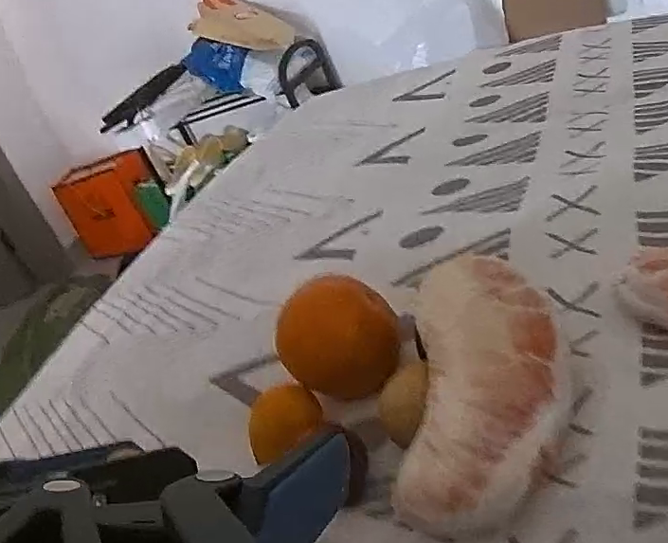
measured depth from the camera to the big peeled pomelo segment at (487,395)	17.7 cm.
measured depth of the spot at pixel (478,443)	16.9 cm.
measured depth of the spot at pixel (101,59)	222.5 cm.
